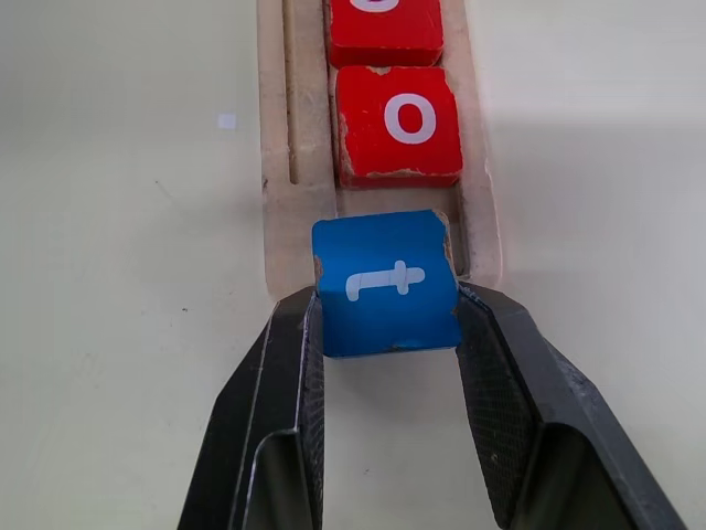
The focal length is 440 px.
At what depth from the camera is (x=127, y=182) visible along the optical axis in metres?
0.116

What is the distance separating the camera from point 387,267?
0.094 metres

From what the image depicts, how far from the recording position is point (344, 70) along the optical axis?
0.373ft

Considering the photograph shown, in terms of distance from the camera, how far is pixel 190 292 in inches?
4.37

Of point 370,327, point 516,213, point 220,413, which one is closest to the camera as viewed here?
point 220,413

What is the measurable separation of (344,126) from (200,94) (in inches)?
1.77

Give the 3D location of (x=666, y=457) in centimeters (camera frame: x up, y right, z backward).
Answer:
(-4.9, 8.1, -10.9)

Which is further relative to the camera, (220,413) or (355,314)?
(355,314)

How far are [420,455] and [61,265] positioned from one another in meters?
0.100

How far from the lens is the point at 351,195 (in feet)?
0.377

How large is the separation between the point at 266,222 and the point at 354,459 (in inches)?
2.42

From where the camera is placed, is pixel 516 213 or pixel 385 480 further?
pixel 516 213

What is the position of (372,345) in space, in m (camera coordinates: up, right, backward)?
(-0.017, 0.005, -0.091)

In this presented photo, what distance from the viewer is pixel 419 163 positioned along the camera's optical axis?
11.0cm

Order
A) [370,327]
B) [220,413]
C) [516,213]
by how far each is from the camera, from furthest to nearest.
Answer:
[516,213], [370,327], [220,413]

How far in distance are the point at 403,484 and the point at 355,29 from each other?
11.3cm

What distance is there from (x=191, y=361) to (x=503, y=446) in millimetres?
75

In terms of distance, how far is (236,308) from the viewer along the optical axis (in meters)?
0.111

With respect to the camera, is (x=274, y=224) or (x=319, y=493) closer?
(x=319, y=493)

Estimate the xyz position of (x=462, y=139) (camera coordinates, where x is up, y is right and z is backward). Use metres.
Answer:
(0.034, 0.031, -0.118)

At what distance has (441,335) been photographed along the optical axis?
3.57 inches

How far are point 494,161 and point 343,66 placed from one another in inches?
1.98

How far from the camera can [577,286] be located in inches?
4.59
